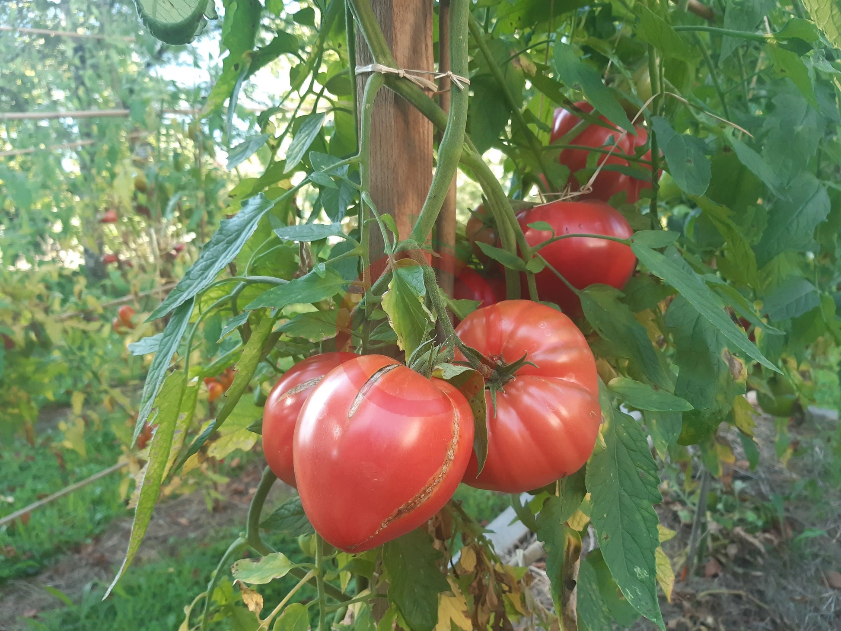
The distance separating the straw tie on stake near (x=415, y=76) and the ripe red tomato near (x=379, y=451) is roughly 0.243 m.
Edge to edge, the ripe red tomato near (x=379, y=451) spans 0.091 m.
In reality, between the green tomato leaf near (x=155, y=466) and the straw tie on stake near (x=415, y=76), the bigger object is the green tomato leaf.
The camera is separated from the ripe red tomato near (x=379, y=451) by 0.325 m.
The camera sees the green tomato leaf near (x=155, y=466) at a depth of 0.389 m.
